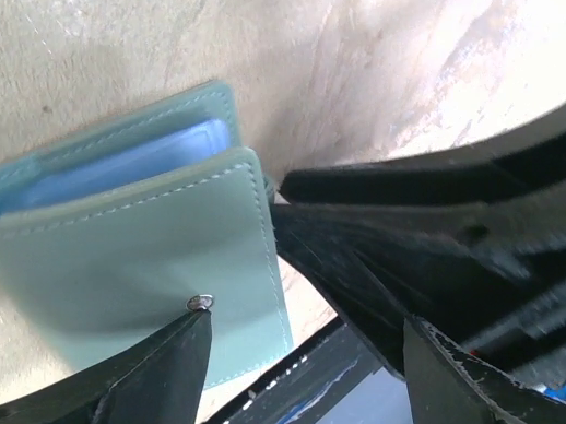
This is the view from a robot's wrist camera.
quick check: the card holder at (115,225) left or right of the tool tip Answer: left
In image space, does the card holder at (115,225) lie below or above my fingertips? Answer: above
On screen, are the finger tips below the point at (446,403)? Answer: no
